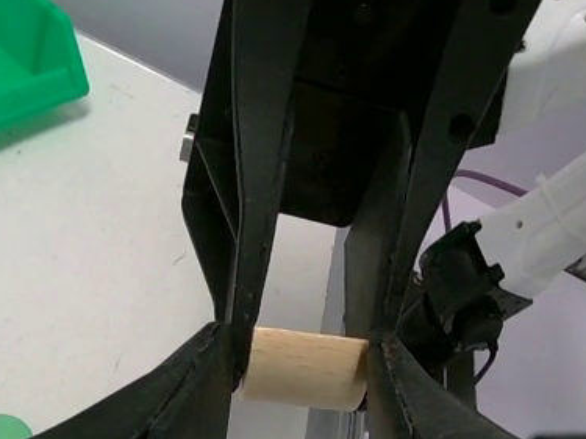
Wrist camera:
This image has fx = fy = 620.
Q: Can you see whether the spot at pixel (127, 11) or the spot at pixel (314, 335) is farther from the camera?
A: The spot at pixel (127, 11).
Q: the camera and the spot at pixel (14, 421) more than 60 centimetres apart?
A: No.
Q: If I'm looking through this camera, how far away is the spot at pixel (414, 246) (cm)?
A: 16.3 centimetres.
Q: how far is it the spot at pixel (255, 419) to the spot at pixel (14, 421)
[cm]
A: 22.8 centimetres.
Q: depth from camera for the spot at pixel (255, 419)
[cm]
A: 46.6 centimetres.
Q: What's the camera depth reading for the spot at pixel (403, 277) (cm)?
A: 16.1 centimetres.
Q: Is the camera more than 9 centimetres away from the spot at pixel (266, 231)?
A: Yes.
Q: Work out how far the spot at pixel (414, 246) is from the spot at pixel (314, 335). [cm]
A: 3.6 centimetres.
